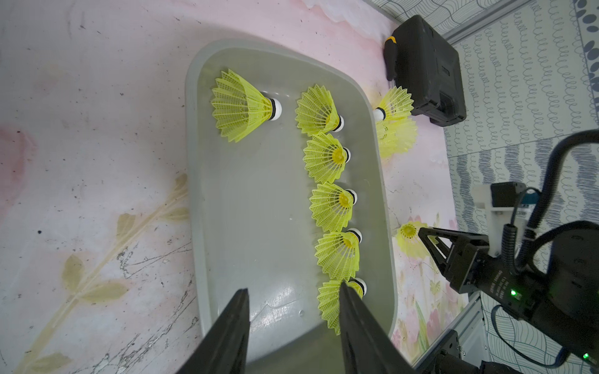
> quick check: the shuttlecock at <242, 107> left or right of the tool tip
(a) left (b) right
(a) left
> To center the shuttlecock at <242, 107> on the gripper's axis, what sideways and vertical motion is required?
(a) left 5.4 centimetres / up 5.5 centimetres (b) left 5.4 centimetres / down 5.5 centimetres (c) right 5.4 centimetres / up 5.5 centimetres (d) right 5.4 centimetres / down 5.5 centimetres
(a) left 5.4 centimetres / up 5.5 centimetres
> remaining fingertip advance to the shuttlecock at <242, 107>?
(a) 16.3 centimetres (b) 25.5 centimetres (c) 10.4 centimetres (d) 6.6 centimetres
(a) 16.3 centimetres
